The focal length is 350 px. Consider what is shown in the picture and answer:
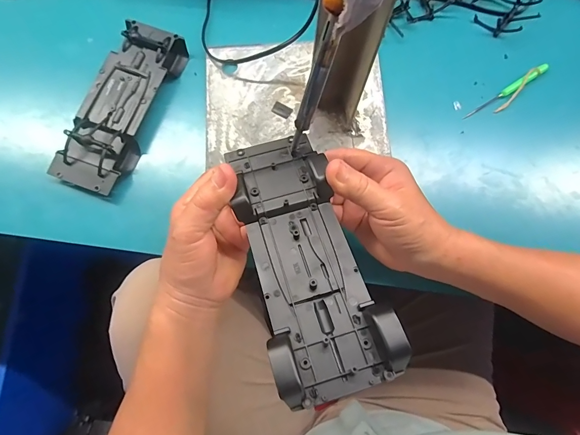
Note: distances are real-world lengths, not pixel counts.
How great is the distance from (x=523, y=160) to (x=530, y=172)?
0.015m

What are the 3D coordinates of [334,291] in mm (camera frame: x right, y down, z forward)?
(31, 51, 236)

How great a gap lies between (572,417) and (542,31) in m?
0.633

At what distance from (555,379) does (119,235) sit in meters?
0.766

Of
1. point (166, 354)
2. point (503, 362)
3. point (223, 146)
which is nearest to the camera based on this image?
point (166, 354)

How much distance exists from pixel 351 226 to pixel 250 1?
0.304 metres

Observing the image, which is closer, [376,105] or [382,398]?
[376,105]

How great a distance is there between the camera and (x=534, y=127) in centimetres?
37.6

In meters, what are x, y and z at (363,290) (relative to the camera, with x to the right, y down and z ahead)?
(0.050, 0.050, 0.236)

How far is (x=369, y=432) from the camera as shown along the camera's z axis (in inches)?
12.53

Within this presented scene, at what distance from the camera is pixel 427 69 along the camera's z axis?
0.396 metres

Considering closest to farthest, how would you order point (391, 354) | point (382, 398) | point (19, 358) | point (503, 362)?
point (391, 354) < point (382, 398) < point (503, 362) < point (19, 358)

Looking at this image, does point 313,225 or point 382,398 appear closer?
point 313,225

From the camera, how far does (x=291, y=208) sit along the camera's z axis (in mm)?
264

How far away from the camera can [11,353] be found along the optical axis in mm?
742

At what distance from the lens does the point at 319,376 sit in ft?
0.690

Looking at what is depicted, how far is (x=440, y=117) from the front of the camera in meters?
0.386

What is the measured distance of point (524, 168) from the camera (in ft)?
1.211

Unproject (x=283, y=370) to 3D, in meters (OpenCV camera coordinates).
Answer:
(-0.004, 0.087, 0.197)

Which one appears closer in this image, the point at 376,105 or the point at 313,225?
the point at 313,225

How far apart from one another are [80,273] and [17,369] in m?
0.249

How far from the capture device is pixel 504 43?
40.0 centimetres

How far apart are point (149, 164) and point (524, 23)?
45.0cm
